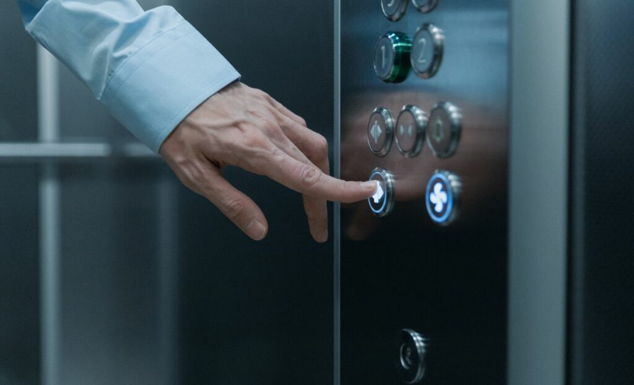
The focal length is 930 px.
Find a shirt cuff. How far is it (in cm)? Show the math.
Position in the image: (166, 82)
Endpoints: (117, 119), (213, 47)
Size in the image = sqrt((213 - 117)^2 + (119 - 47)^2) = 120 px
Physical size: about 10.1 cm
Depth = focal length * physical size / size in the image = 930 * 10.1 / 120 = 78.3 cm
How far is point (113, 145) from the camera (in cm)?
103.2
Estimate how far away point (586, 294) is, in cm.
59.5
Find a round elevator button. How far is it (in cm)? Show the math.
Position in the image: (444, 129)
Endpoints: (442, 157), (446, 101)
Size in the image = sqrt((446 - 442)^2 + (157 - 101)^2) = 56 px
Physical size: about 3.9 cm
Depth = focal length * physical size / size in the image = 930 * 3.9 / 56 = 64.8 cm
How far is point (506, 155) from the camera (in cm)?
60.3
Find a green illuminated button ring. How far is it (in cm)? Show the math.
Position in the image: (392, 57)
Endpoints: (389, 82), (395, 32)
Size in the image = sqrt((395 - 389)^2 + (82 - 32)^2) = 50 px
Physical size: about 3.9 cm
Depth = focal length * physical size / size in the image = 930 * 3.9 / 50 = 72.5 cm
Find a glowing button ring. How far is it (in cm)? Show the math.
Position in the image: (443, 197)
Endpoints: (441, 225), (445, 171)
Size in the image = sqrt((445 - 441)^2 + (225 - 171)^2) = 54 px
Physical size: about 3.9 cm
Depth = focal length * physical size / size in the image = 930 * 3.9 / 54 = 67.2 cm
